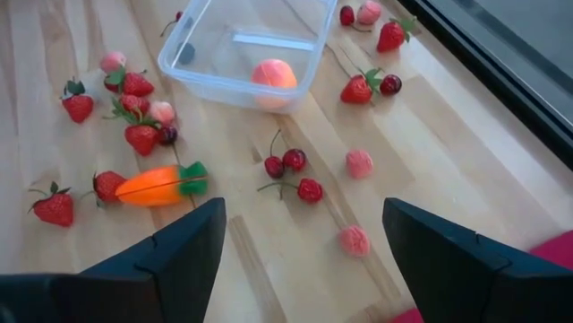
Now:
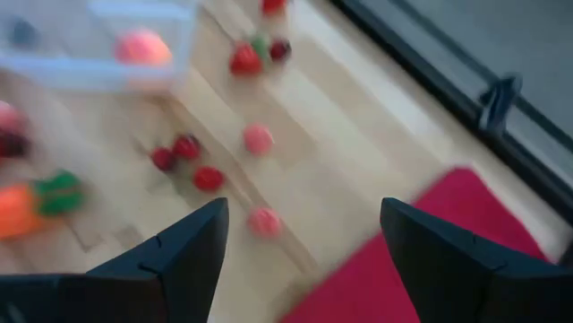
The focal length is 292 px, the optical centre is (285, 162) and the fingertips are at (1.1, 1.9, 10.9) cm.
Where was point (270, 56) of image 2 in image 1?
[380, 91]
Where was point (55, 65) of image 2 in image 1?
[204, 79]
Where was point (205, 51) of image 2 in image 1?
[322, 81]
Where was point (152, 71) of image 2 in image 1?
[277, 93]
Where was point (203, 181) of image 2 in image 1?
[305, 192]
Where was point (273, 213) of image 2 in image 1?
[363, 234]
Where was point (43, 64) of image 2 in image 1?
[195, 77]
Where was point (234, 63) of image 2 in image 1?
[346, 94]
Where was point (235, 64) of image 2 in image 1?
[347, 95]
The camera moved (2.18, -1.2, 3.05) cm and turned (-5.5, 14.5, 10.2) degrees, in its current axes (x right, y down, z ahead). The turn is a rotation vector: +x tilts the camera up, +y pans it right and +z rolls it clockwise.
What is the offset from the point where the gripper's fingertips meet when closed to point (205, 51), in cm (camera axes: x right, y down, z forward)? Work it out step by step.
In image 1: (322, 81)
Lens distortion: small
With the camera's turn undone = (322, 81) rotated by (5.5, -14.5, -10.2) degrees = (230, 50)
Shift in x = 230 - 205 = 25 px
Pixels from centre = 230 - 285 = -55 px
Depth = (focal length * move right - pixels from centre * move ahead) / shift = (292 * 2.18 - (-55) * 3.05) / 25 = (636.56 - (-167.75)) / 25 = 804.31 / 25 = 32.2 cm
Right of the camera = (x - centre x) * depth / focal length = (205 - 285) * 32.2 / 292 = -8.8 cm
Down from the camera = (y - centre y) * depth / focal length = (51 - 162) * 32.2 / 292 = -12.2 cm
Offset = (right, down, depth) - fingertips = (-8.8, -12.2, 32.2) - (1.1, 1.9, 10.9) = (-9.9, -14.1, 21.3) cm
If I closed now, would that point be between the fingertips? no
